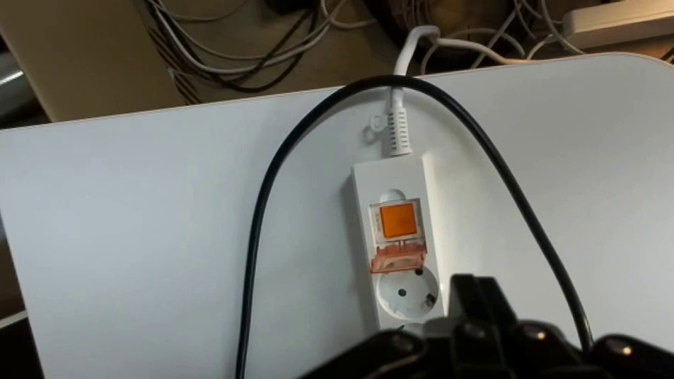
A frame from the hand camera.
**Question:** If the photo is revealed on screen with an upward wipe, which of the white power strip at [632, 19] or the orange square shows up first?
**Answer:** The orange square.

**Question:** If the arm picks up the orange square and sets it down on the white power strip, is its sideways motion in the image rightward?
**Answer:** Yes.

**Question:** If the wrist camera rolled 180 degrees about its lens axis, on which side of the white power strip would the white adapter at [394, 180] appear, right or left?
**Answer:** Right.

